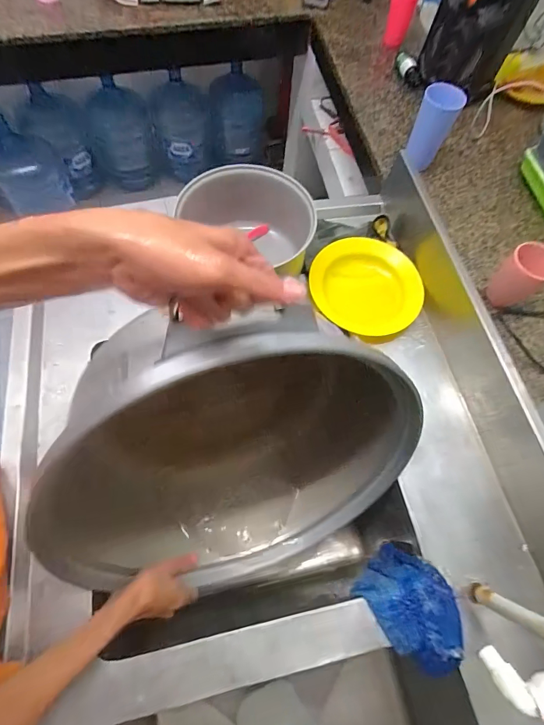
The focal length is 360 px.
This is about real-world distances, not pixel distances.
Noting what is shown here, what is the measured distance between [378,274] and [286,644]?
614mm

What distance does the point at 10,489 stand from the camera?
0.512 m

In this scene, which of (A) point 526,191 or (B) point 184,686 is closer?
(B) point 184,686

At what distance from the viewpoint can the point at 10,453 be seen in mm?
527

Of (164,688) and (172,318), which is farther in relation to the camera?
(164,688)

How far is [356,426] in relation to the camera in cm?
58.9

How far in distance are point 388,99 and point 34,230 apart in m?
1.071

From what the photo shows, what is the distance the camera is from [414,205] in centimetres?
77.5

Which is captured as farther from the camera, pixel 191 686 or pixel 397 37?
pixel 397 37

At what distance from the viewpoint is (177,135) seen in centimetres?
171.0

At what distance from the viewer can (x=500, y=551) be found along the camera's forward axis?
521mm

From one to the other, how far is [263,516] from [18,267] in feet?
1.767

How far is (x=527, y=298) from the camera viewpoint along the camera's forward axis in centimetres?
70.2

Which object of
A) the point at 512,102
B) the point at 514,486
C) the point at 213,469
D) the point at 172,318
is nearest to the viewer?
the point at 172,318

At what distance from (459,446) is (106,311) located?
2.132ft

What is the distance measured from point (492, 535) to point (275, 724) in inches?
20.83

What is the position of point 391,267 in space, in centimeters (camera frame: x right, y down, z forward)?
(23.1, -18.3, 70.4)

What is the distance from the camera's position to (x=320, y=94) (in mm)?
1306

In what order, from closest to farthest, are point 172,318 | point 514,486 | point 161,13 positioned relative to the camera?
point 172,318
point 514,486
point 161,13

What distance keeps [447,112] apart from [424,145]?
0.234 ft

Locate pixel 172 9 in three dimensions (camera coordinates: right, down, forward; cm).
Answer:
(-29.9, -106.0, 109.1)

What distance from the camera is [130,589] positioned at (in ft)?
1.556

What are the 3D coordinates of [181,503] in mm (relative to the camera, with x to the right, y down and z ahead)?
(-158, 246, 634)
